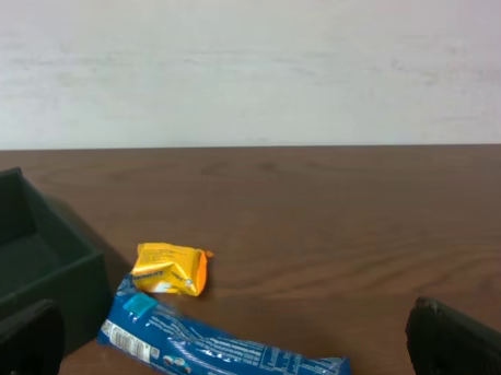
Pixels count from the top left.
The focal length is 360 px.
Someone sees this photo reflected in a mirror. Which half, right or left, should they look at to find the yellow packet at (169, 271)?
1. left
2. right
2
If you crop this photo from the top edge downward, is the blue packet at (220, 364) the last of the two to be cut away, compared with the yellow packet at (169, 271)?
1. no
2. yes
2
Which direction in the picture, left or right, would the yellow packet at (169, 271) travel if it were pushed directly toward the gripper?
1. left
2. right
2
